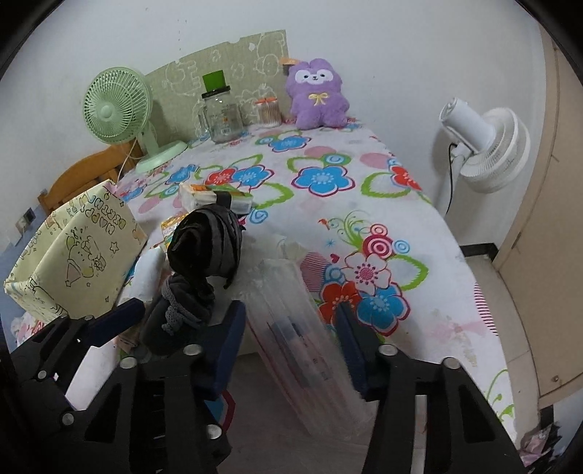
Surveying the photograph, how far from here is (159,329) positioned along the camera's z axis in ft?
0.38

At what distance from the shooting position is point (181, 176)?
0.39m

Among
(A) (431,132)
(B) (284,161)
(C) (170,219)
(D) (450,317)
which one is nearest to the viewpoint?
(D) (450,317)

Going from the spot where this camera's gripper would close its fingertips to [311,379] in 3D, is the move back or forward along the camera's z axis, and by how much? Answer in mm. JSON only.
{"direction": "back", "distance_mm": 26}

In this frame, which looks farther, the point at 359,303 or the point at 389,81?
the point at 389,81

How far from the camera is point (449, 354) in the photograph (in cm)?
10.9

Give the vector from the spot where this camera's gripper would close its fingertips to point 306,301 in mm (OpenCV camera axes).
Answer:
(8, -7, -5)

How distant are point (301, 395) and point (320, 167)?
289mm

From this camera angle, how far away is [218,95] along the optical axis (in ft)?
1.35

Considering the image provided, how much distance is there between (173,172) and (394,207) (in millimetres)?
437

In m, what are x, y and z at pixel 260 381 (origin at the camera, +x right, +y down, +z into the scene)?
(-0.019, 0.083, 0.124)

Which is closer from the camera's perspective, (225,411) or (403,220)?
(225,411)

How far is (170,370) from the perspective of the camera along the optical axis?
64mm

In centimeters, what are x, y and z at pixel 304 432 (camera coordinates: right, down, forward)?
(0.9, 10.5, 9.7)

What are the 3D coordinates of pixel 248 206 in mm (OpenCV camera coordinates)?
(-46, -48, 244)

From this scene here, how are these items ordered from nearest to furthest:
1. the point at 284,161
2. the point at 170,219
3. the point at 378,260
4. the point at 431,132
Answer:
the point at 378,260
the point at 170,219
the point at 284,161
the point at 431,132

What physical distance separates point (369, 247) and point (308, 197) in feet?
0.33

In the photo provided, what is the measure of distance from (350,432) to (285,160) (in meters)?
0.36

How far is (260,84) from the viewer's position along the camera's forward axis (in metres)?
0.50

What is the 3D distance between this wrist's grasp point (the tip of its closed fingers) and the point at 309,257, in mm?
70

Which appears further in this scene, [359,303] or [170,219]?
[170,219]

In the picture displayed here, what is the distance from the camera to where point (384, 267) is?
0.559 ft

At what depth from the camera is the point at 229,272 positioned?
0.15m

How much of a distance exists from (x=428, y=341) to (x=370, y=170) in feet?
0.79

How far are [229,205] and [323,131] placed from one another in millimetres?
331

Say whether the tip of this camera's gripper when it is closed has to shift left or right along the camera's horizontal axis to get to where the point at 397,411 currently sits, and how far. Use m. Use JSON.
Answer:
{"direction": "right", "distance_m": 0.029}

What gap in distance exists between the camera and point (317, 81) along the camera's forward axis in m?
0.41
